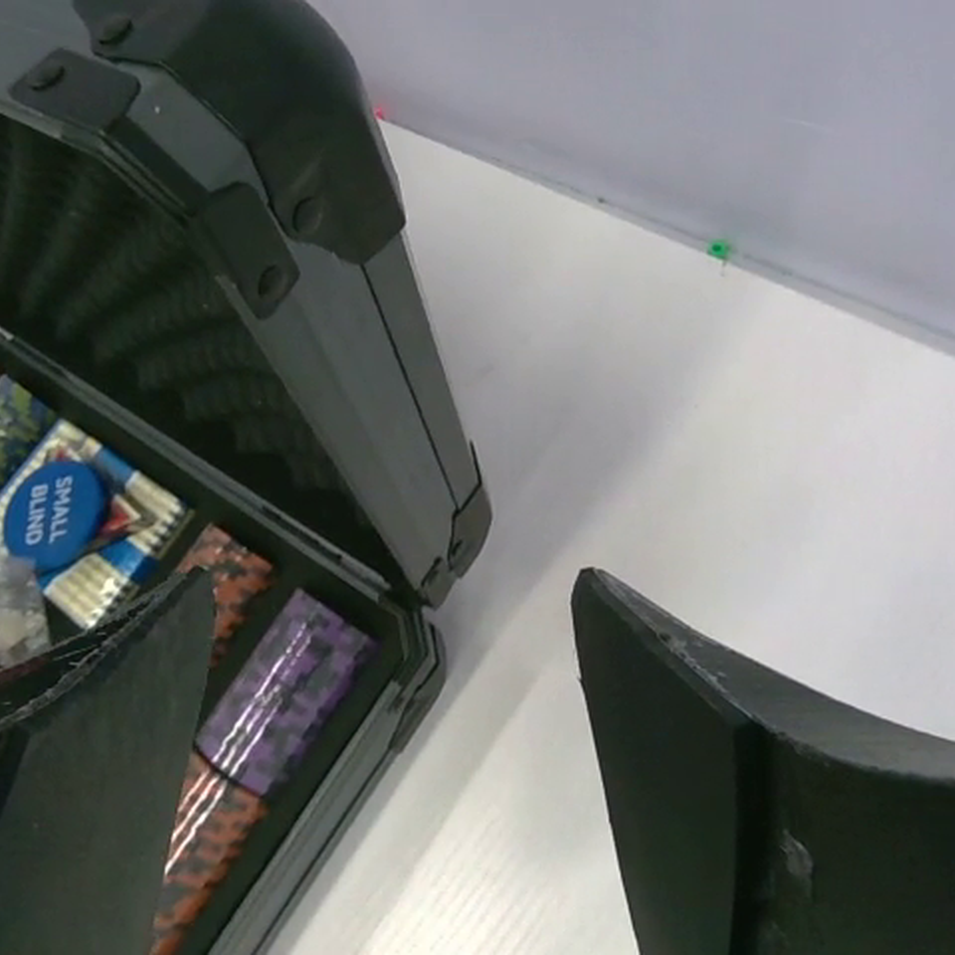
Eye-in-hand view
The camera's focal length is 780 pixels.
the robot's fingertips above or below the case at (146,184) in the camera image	below
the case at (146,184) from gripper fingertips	0.081 meters
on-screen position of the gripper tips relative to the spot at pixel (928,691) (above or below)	above
